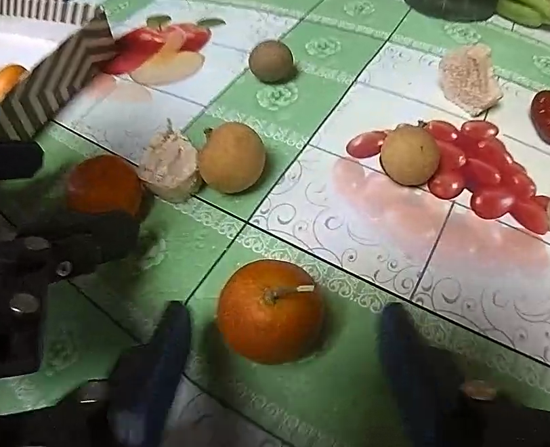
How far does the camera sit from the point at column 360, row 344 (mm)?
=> 129 millimetres
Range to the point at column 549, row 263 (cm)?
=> 13.2 centimetres
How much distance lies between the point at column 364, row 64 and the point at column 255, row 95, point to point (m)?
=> 0.061 metres
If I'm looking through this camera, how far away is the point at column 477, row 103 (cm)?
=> 17.1 centimetres
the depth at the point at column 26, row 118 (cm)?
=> 19.9 centimetres
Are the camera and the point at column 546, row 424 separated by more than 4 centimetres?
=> Yes
